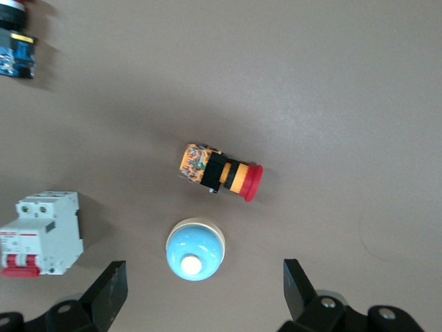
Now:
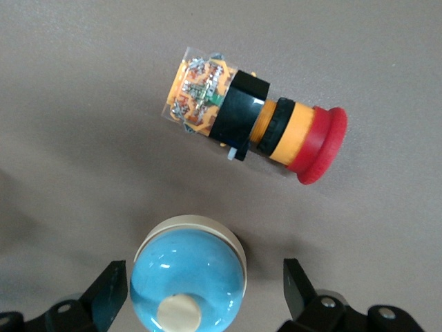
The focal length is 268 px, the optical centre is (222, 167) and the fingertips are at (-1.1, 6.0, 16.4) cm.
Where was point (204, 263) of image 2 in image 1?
[202, 242]
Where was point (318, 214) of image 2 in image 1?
[257, 214]
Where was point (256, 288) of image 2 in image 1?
[231, 255]
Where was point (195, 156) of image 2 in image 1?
[194, 189]
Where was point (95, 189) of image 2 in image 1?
[144, 207]
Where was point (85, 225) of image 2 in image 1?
[139, 226]
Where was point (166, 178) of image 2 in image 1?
[180, 201]
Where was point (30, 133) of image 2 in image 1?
[110, 180]
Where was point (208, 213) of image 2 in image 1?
[203, 216]
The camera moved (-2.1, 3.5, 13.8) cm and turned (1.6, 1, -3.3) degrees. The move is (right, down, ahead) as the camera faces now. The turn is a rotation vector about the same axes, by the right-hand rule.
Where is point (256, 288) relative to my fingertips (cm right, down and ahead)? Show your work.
Match in image 1: (231, 255)
Lens distortion: small
Corrected for the turn = (231, 255) rotated by (-1.6, -1, 3.3) degrees = (221, 264)
Shift in x = 221 - 256 = -35 px
Pixels from centre = 221 - 222 = -1 px
Depth = (focal length * move right - pixels from centre * move ahead) / shift = (268 * (-2.1) - (-1) * 13.8) / (-35) = (-562.8 - (-13.8)) / (-35) = -549 / (-35) = 15.7 cm
Right of the camera = (x - centre x) * depth / focal length = (256 - 222) * 15.7 / 268 = 2.0 cm
Down from the camera = (y - centre y) * depth / focal length = (288 - 167) * 15.7 / 268 = 7.1 cm
From the fingertips = (right, down, depth) - fingertips = (2.0, 7.1, 15.7) - (-1.1, 6.0, 16.4) = (3.1, 1.1, -0.7) cm
If I closed now, would that point be between the fingertips? maybe
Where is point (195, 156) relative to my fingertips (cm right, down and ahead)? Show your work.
Match in image 1: (194, 189)
Lens distortion: small
Corrected for the turn = (194, 189) rotated by (-1.6, -1, 3.3) degrees = (188, 195)
Shift in y = 195 - 156 = 39 px
Pixels from centre = 195 - 167 = 28 px
Depth = (focal length * move down - pixels from centre * move ahead) / shift = (268 * 3.5 - 28 * 13.8) / 39 = (938 - 386.4) / 39 = 551.6 / 39 = 14.1 cm
Right of the camera = (x - centre x) * depth / focal length = (195 - 222) * 14.1 / 268 = -1.4 cm
Down from the camera = (y - centre y) * depth / focal length = (156 - 167) * 14.1 / 268 = -0.6 cm
From the fingertips = (right, down, depth) - fingertips = (-1.4, -0.6, 14.1) - (-1.1, 6.0, 16.4) = (-0.3, -6.6, -2.3) cm
If I closed now, would that point be between the fingertips? no
